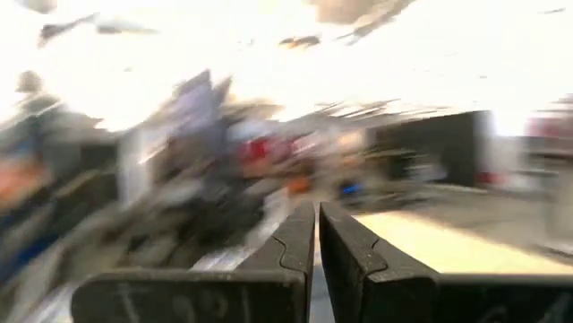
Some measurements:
far object point (426, 302) vs point (372, 65): point (372, 65)
camera range to point (254, 286) (millimeters): 34
farthest of point (287, 292) and point (337, 304): point (337, 304)
depth of point (545, 279) (millimeters): 34
3D dist point (426, 302) to point (372, 65) (millimeters): 3412
camera range to point (392, 257) (millimeters): 64
